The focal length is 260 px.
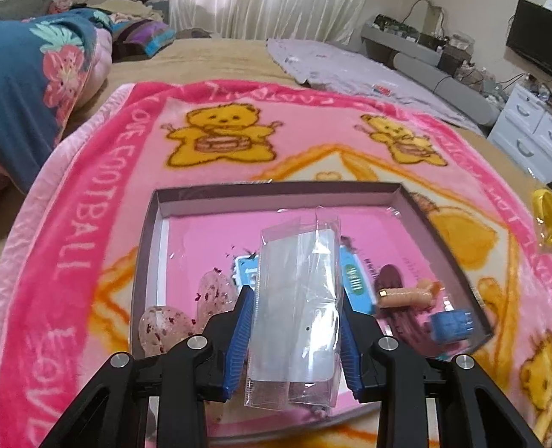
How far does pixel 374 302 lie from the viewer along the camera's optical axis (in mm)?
230

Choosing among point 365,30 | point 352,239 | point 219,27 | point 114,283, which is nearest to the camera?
point 114,283

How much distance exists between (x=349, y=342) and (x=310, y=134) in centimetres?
42.0

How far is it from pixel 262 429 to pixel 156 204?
22.7 centimetres

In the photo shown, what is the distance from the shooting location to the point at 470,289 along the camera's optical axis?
0.694 ft

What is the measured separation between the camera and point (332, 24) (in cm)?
208.9

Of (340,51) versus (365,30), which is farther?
(365,30)

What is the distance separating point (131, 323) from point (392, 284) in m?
0.23

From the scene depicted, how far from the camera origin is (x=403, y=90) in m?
0.83

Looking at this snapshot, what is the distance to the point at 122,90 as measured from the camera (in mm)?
441

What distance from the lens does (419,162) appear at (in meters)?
0.45

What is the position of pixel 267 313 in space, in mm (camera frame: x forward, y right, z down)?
(107, -4, 38)

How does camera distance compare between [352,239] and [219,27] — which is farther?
[219,27]

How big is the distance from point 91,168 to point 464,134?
1014mm

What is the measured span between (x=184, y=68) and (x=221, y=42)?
574 mm

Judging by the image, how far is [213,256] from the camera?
248 millimetres

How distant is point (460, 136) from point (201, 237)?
79.2 centimetres

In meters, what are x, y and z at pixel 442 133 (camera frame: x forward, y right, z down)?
(0.602, 0.464, -0.260)

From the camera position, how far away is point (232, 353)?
77mm

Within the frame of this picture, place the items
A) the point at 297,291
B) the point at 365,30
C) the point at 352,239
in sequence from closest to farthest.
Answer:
the point at 297,291 < the point at 352,239 < the point at 365,30

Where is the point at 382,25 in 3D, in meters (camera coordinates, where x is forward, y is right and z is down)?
(2.062, 1.109, -2.172)

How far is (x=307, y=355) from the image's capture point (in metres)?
0.09

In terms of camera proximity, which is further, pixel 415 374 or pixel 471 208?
pixel 471 208
